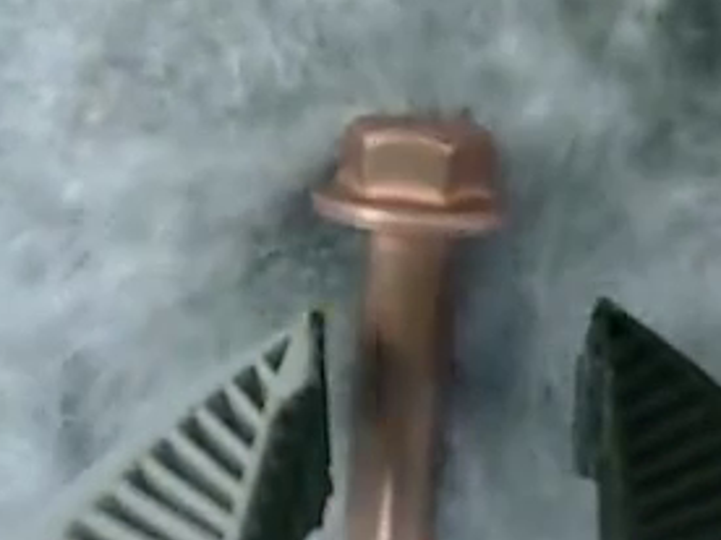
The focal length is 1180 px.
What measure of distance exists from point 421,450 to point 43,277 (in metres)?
0.046

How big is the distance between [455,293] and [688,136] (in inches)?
1.24

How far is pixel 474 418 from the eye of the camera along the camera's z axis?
0.441ft

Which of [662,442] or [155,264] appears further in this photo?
[155,264]

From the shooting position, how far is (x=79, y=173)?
13.3 centimetres

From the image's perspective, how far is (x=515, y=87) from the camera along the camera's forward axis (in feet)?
0.427

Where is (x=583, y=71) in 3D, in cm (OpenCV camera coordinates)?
(2.5, -2.2, 13.0)

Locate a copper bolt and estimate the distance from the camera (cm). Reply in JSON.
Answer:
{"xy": [393, 478], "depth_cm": 12.6}

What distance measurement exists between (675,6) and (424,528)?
2.52 inches

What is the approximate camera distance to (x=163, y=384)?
0.135m

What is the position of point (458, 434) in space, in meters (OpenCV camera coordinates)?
(0.011, 0.019, 0.135)

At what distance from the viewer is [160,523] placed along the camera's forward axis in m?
0.101

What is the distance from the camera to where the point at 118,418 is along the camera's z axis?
0.444ft

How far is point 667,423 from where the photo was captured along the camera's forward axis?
10.7 cm

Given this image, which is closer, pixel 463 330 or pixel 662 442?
pixel 662 442

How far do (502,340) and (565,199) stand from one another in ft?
0.057

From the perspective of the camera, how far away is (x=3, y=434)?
13.6 cm

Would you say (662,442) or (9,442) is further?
(9,442)
